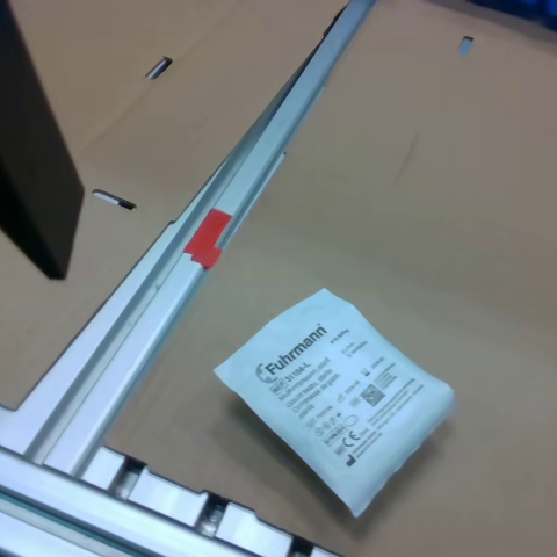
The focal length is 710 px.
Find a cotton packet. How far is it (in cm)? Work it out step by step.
Pixel: (335, 392)
Edge pixels: (273, 319), (408, 458)
Size in pixels = √((408 − 273)² + (458 − 319)²) = 194 px
True size ≈ 8.6 cm
Depth = focal length × true size ÷ size in pixels = 710 × 8.6 ÷ 194 = 31.5 cm
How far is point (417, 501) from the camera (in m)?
0.316
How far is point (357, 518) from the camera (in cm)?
30.9
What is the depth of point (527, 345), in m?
0.380
